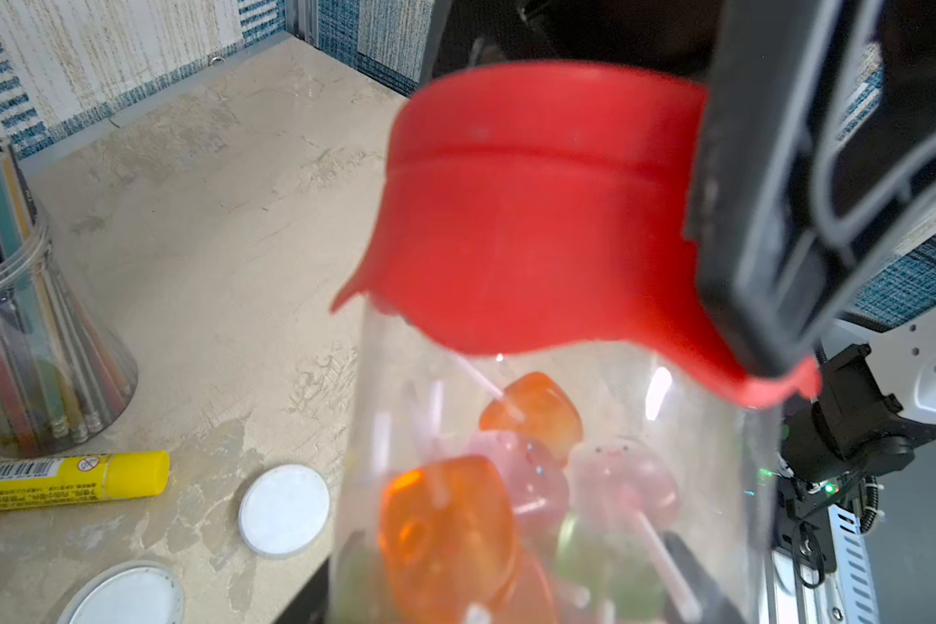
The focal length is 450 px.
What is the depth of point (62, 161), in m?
0.388
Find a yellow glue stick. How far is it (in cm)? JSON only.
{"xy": [114, 476], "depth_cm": 26.2}
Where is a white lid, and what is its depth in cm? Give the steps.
Position in the image: (287, 499)
Edges: (254, 481), (313, 540)
Size in the image = √((313 − 254)² + (540 − 481)²) = 83 px
True size ≈ 5.3 cm
Distance from the camera = focal length × true size / size in the image = 450 × 5.3 / 83 = 28.7 cm
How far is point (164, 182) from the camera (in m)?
0.411
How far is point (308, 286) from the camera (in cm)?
40.0
